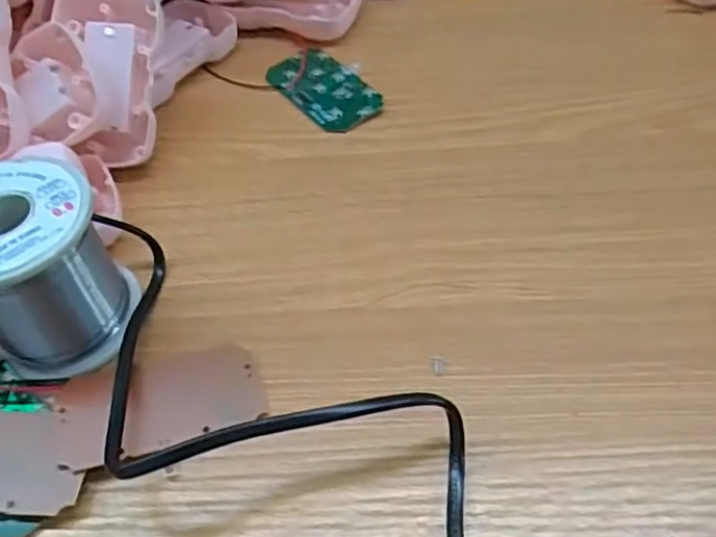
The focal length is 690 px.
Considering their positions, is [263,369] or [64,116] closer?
[263,369]

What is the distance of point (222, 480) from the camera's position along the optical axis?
0.243 m

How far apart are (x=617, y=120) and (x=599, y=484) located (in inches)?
7.50

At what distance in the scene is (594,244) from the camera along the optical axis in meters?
0.297

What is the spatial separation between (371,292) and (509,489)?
0.097 m

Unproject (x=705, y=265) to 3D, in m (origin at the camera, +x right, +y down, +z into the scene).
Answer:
(0.141, -0.001, 0.283)

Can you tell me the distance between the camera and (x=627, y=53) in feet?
1.250

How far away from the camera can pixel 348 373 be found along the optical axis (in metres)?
0.265

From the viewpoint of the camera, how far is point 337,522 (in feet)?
0.748

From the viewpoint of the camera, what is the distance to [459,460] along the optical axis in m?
0.235

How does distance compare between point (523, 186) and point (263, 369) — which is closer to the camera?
point (263, 369)

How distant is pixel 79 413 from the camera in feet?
0.829

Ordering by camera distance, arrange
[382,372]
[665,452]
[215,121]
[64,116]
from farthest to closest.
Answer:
[215,121] → [64,116] → [382,372] → [665,452]

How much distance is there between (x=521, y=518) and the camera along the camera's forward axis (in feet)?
0.738

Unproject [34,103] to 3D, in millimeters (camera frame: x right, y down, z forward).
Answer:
(-154, -79, 329)

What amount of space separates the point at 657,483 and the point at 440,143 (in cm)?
18.6

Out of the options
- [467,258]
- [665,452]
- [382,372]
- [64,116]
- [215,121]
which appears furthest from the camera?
[215,121]

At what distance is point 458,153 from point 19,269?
20.3 cm

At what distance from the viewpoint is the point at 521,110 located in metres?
0.357

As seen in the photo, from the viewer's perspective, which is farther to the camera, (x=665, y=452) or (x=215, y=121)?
(x=215, y=121)

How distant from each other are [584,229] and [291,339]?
0.445ft

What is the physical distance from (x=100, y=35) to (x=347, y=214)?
152 millimetres

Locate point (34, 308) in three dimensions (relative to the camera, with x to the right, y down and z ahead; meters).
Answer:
(-0.121, 0.015, 0.259)
